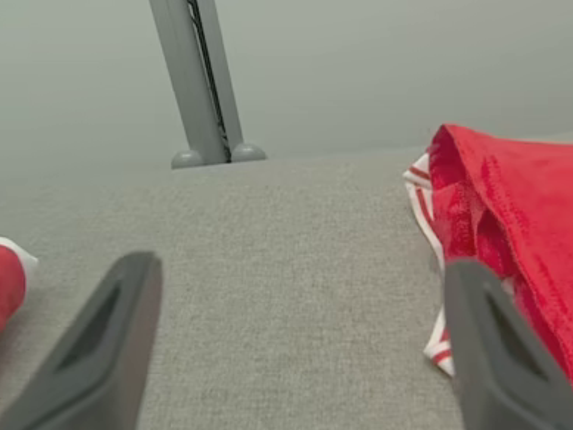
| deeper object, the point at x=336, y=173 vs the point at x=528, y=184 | the point at x=336, y=173 |
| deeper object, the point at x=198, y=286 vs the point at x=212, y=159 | the point at x=212, y=159 |
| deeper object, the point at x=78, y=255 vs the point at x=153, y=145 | the point at x=153, y=145 |
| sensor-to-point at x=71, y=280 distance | 403 millimetres |
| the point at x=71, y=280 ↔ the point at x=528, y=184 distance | 246 millimetres |
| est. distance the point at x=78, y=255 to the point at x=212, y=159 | 433 millimetres |
